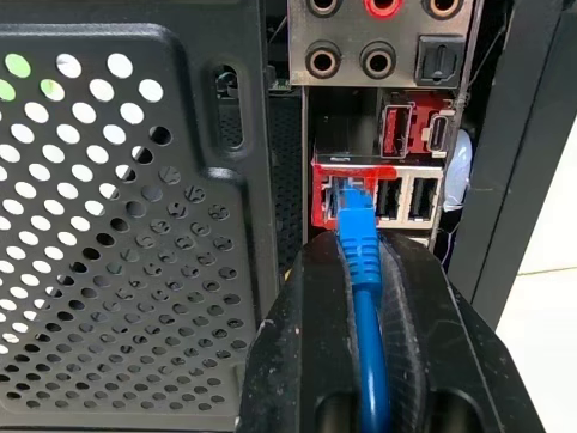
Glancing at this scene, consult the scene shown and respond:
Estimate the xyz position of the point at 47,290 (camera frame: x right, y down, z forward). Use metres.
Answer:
(-0.071, 0.022, 0.143)

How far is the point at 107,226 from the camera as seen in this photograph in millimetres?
126

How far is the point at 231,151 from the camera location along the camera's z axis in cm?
11.3

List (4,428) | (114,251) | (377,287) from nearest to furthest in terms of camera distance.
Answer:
(377,287) < (114,251) < (4,428)

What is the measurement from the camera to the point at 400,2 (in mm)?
95

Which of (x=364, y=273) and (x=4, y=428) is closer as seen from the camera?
(x=364, y=273)

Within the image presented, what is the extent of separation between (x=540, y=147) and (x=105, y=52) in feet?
0.323

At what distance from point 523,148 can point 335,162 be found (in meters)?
0.045

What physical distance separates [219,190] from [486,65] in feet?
0.224

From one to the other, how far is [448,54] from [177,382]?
0.137 m

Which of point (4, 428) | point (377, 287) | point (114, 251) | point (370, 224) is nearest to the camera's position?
point (377, 287)

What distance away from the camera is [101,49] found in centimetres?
9.7

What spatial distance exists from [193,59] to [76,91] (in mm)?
27

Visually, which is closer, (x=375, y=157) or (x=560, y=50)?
(x=560, y=50)

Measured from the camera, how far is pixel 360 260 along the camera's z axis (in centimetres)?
9.2

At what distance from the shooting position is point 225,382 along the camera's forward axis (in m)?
0.168

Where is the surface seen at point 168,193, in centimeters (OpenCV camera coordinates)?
(-3.0, -0.6, 11.9)

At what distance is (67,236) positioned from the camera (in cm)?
12.9

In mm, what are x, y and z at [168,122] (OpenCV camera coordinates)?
(-27, -21, 107)

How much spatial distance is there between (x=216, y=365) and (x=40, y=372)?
61 millimetres

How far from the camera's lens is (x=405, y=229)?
13.2cm

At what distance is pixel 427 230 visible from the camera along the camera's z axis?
0.427 ft
